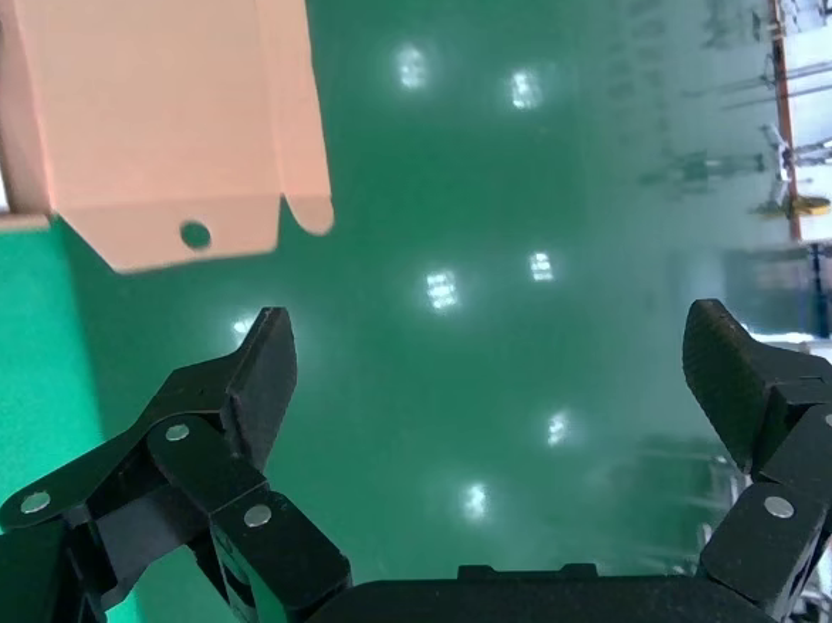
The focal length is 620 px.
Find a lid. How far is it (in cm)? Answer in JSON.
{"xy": [155, 98], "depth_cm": 45.6}
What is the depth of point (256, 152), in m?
0.52
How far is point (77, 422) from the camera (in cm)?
42.8
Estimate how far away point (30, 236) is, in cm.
41.3
